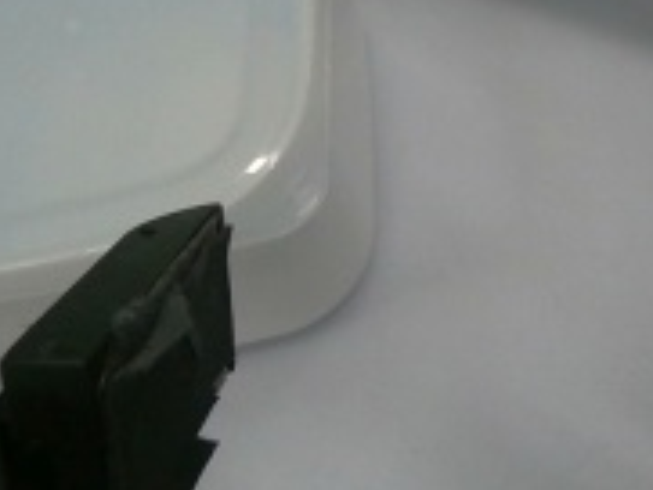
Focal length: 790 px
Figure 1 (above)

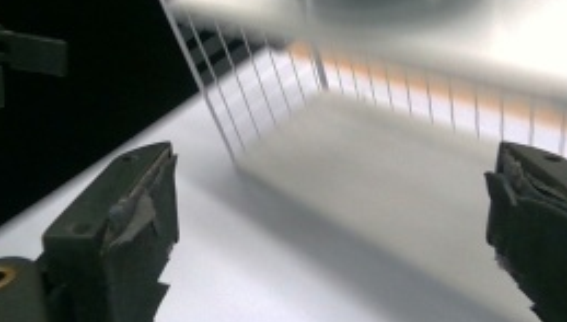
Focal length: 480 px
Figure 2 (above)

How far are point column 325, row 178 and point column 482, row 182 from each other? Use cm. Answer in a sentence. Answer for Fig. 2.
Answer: Measured point to point, point column 325, row 178 and point column 482, row 182 are 14.0 cm apart.
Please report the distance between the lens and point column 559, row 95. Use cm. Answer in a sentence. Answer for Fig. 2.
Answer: In camera coordinates, point column 559, row 95 has a depth of 20.8 cm.
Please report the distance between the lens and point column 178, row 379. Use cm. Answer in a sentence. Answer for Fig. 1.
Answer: Looking through the camera, point column 178, row 379 is about 8.3 cm away.
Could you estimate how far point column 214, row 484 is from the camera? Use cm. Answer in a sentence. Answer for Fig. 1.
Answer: From the lens, point column 214, row 484 is about 18.9 cm away.
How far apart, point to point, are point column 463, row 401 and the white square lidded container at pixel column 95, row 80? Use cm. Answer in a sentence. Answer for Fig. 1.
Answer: Measured in 3D, the distance from point column 463, row 401 to the white square lidded container at pixel column 95, row 80 is 10.7 cm.
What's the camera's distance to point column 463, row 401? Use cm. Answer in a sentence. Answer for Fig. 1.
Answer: The distance from the camera to point column 463, row 401 is 17.7 cm.
